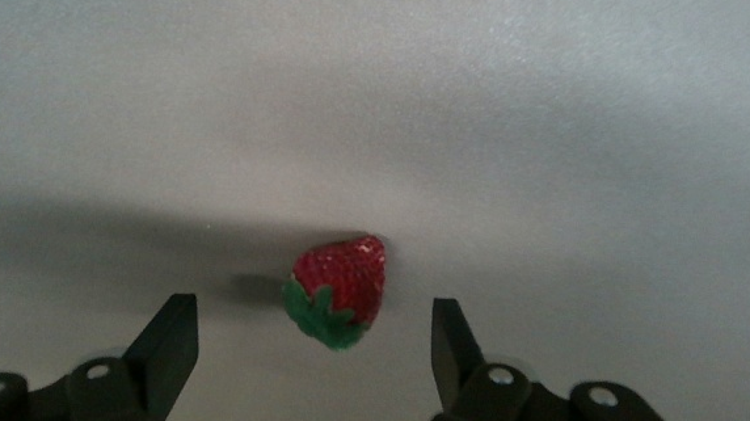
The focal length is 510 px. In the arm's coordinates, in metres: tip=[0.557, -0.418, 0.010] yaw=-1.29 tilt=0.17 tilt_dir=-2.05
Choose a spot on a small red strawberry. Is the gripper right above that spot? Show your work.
Small red strawberry: at (335, 285)
Going straight down, the gripper lands at: (314, 335)
Error right in the picture ≈ 0.007 m
Error up in the picture ≈ 0.019 m
Picture right, in the arm's axes = (cos(yaw), sin(yaw)) = (cos(-1.29), sin(-1.29)) = (0.277, -0.961)
Picture up, in the arm's axes = (-sin(yaw), cos(yaw)) = (0.961, 0.277)
Move = error right × picture right + error up × picture up = 0.007 × (0.277, -0.961) + 0.019 × (0.961, 0.277) = (0.020, -0.001) m
Target = tip + move = (0.557, -0.418) + (0.020, -0.001) = (0.577, -0.419) m
Length of the move = √(0.020² + (-0.001)²) = 0.02002 m
Lined up (within 0.02 m)? 0.02002 ≥ 0.02, so no
